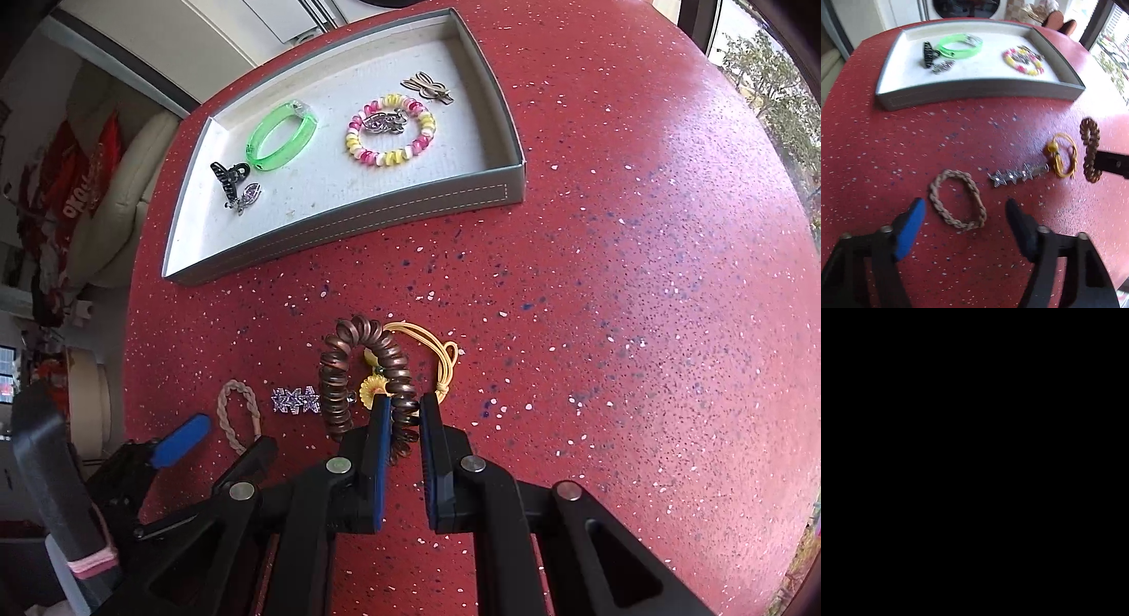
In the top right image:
closer to camera (point (1076, 118) vs point (992, 213))	point (992, 213)
est. distance point (992, 213) to point (1076, 118) (m)	0.184
point (987, 63) distance to camera (m)	0.192
camera range to point (1037, 156) (m)	0.154
true distance point (987, 63) to point (890, 127) (m)	0.165
point (925, 200) depth from viewpoint (m)	0.130
